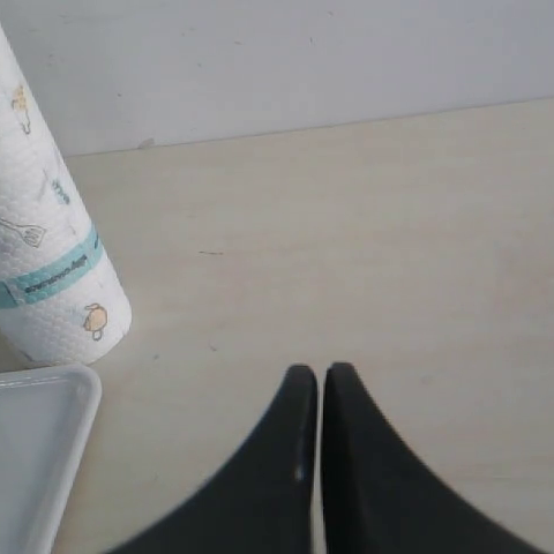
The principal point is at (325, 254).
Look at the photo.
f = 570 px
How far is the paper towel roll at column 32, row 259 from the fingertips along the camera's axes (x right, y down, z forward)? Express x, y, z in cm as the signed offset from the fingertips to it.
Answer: [-17.4, -2.8, 22.2]
